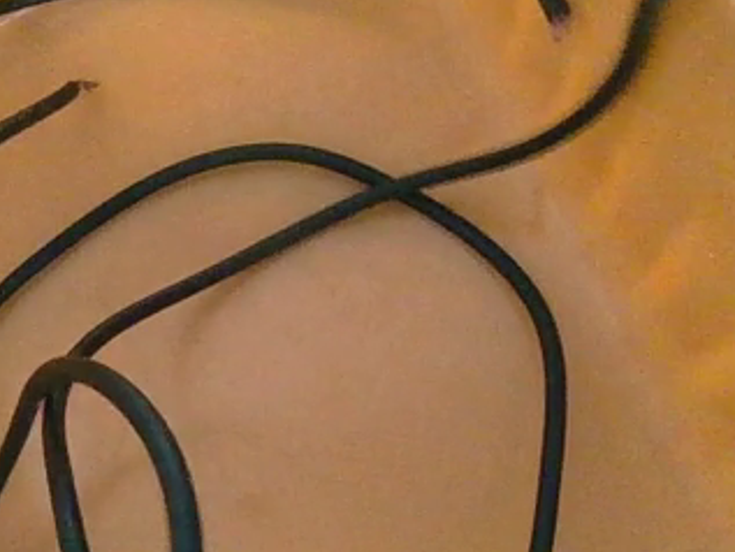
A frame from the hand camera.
(1) Depth of the point at [47, 86] from the viewer (millimetres)? Return JSON.
Solution: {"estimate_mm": 176}
(2) I need to know which of the point at [147, 318] and the point at [719, 193] is farther from the camera. Return JSON.
Solution: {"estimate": "point at [147, 318]"}
(3) Tell me how far into the scene the point at [673, 497] sits, measured from the camera. Use millimetres. Return JSON.
Solution: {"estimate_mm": 141}
(4) Tell me how far into the scene the point at [40, 165] sits, measured from the camera. Use millimetres. Return JSON.
Solution: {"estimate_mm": 172}
(5) How far away from the viewer does the point at [374, 191] sit (millimetres)? Return JSON.
Solution: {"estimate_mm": 158}
(6) how far away is the point at [316, 520] from the camera in this shot
Use millimetres. Return JSON.
Solution: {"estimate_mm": 148}
